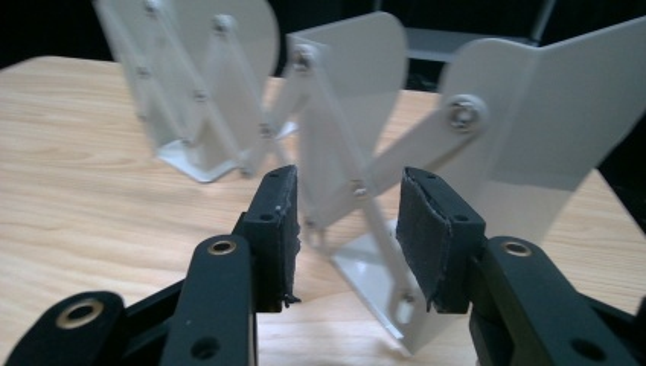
depth of pixel (34, 182)
Answer in metres. 0.303 metres
Which sits closer to the camera, pixel (128, 93) or pixel (278, 328), in this frame? Pixel (278, 328)
Is pixel (226, 191) farther from the camera than pixel (337, 253)? (yes/no) Yes
Report the depth value at pixel (73, 275). Answer in metres. 0.228 metres
